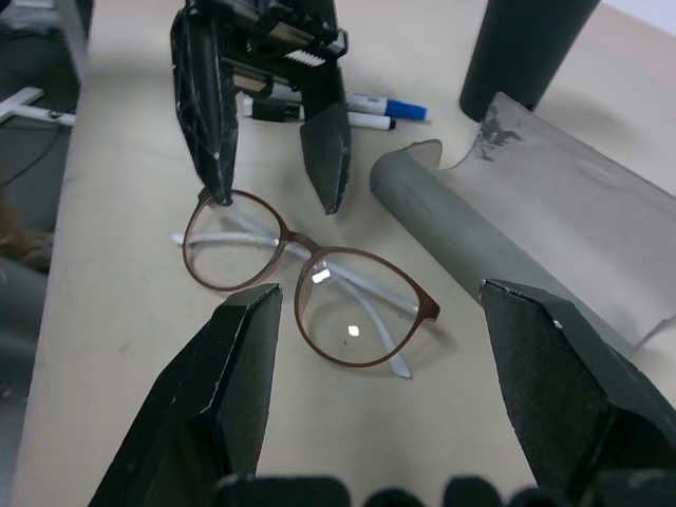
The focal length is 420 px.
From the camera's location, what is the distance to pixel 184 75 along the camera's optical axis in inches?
6.23

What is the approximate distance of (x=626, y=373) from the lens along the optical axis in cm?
6.3

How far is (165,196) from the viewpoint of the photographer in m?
0.218

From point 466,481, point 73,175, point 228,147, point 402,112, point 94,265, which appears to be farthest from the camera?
point 402,112

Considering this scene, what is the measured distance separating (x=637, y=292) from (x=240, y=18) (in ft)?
0.750

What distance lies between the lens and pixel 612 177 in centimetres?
21.0

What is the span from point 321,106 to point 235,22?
0.186ft

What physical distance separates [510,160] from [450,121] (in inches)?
3.05

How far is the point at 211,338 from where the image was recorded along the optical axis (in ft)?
0.236

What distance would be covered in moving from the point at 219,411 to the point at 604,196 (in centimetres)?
22.7

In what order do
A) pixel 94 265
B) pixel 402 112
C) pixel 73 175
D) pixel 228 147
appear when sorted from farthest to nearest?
pixel 402 112 → pixel 73 175 → pixel 94 265 → pixel 228 147

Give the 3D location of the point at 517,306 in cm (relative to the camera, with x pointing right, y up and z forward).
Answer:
(3.8, -1.1, 8.5)

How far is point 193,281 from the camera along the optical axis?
0.185 m

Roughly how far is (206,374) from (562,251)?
8.76 inches

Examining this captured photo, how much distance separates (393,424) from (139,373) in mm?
96

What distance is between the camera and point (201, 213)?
0.213 meters

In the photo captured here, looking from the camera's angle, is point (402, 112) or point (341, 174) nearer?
point (341, 174)

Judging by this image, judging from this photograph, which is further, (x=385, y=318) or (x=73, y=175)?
(x=73, y=175)

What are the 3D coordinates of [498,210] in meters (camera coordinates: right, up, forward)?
(0.099, 0.026, 0.248)

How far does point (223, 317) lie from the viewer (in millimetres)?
77

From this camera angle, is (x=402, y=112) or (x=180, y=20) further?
(x=402, y=112)

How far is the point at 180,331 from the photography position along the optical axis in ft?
0.551

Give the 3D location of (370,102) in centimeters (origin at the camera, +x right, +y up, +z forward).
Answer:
(2.6, 10.6, 28.8)
